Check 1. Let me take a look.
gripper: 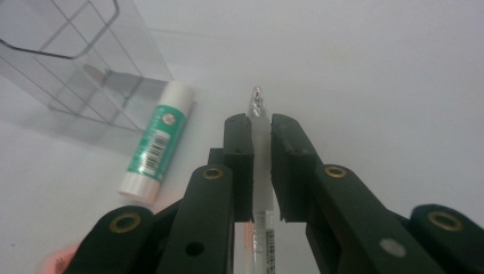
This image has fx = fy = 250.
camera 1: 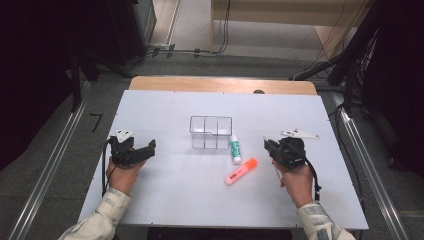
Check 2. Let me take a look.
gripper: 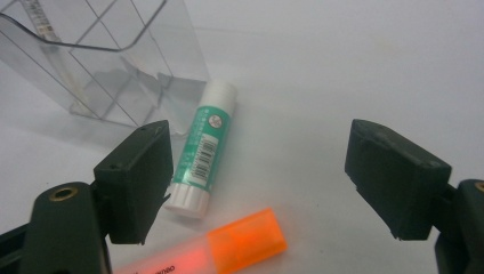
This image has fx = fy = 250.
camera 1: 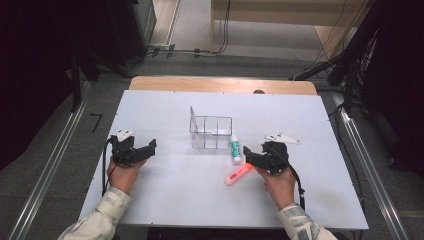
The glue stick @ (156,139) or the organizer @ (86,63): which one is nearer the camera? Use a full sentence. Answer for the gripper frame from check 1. Between the glue stick @ (156,139) and the organizer @ (86,63), the lens is nearest to the organizer.
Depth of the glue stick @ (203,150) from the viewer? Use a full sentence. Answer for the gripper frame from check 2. Relative to the camera, the glue stick @ (203,150) sits at a depth of 0.16 m.
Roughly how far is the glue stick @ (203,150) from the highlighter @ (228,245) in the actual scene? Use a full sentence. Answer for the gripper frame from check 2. From the glue stick @ (203,150) to the highlighter @ (228,245) it is 0.06 m.
